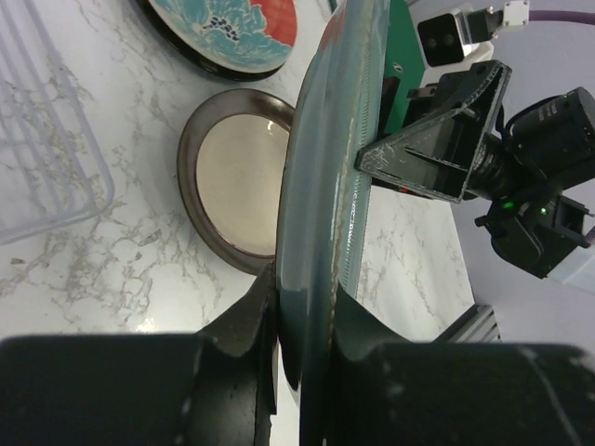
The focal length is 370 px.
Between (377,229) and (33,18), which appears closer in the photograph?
(33,18)

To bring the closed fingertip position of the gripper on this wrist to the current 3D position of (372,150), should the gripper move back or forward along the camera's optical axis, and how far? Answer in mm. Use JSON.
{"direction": "forward", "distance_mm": 79}

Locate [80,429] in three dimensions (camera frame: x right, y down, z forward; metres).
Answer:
(-0.018, 0.017, 0.029)

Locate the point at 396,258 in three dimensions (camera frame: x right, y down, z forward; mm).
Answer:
(160, 59, 622)

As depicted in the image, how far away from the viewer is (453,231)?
0.777 m

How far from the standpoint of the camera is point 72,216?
315 mm

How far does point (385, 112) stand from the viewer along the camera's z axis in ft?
1.080

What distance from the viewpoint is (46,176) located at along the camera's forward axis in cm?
30.7

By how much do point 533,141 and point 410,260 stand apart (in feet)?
1.243

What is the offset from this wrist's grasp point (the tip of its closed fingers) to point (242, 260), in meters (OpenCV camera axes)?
(-0.062, 0.020, 0.234)

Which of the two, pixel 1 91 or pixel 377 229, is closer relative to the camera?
pixel 1 91

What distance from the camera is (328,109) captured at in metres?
0.105

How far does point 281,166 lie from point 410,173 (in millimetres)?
253

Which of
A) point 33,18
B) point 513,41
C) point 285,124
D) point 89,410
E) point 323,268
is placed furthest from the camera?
point 513,41

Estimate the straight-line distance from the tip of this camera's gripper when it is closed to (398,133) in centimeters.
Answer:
13.6

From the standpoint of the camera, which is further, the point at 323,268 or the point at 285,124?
the point at 285,124

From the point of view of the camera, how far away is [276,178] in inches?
18.43

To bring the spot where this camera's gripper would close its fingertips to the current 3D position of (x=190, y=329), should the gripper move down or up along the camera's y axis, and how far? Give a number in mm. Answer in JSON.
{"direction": "down", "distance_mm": 89}

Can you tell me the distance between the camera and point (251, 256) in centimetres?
39.6

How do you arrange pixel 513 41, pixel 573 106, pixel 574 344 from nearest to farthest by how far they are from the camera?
pixel 573 106, pixel 513 41, pixel 574 344

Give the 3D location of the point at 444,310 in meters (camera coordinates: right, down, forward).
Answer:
(0.275, 0.168, 0.703)

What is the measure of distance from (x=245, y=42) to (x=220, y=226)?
0.761 ft

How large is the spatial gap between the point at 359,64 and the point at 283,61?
1.298 ft

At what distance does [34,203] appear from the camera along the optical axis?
0.299m

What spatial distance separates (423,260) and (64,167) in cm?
57.7

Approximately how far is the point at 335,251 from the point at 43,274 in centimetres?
29.7

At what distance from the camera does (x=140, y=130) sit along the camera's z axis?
1.203ft
